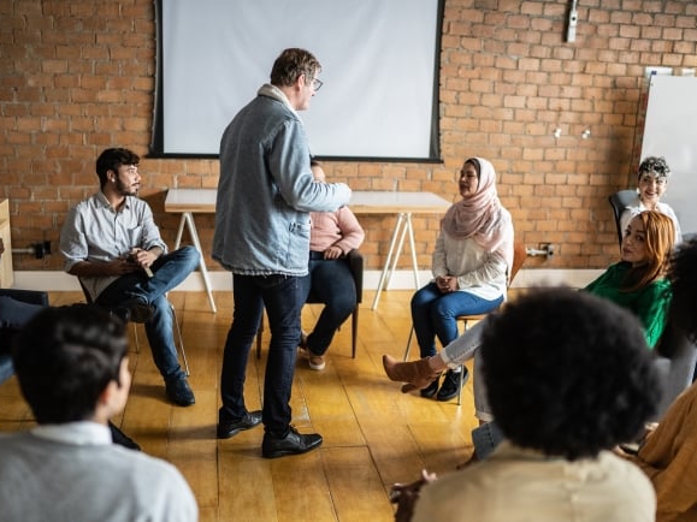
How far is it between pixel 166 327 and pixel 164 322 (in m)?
0.02

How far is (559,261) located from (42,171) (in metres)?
3.70

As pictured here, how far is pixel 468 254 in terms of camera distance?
3.32 meters

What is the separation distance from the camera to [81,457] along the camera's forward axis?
1.00m

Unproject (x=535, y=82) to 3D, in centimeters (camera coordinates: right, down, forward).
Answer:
(131, -125, 483)

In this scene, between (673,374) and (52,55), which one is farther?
(52,55)

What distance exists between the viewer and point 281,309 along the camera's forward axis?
248 cm

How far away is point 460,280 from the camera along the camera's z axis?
327 cm

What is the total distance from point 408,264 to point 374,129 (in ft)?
3.32

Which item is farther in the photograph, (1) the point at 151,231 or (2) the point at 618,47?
(2) the point at 618,47

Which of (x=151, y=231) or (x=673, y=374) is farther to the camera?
(x=151, y=231)

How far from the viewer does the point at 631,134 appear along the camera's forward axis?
501 cm

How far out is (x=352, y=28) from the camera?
4513mm

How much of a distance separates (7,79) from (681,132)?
4.53m

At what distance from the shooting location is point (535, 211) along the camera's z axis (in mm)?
5042

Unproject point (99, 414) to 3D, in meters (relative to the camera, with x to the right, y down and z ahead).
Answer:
(-0.40, 0.24, 1.08)

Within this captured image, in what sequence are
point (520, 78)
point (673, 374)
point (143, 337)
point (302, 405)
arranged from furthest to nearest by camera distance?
point (520, 78) → point (143, 337) → point (302, 405) → point (673, 374)

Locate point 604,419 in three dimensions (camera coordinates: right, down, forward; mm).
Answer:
(356, 220, 959)

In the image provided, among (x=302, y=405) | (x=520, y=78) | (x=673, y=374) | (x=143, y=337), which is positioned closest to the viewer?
(x=673, y=374)

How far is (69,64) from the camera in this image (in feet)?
14.1

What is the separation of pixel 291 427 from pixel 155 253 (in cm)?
111

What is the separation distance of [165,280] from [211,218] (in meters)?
1.66

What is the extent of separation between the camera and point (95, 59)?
430 cm
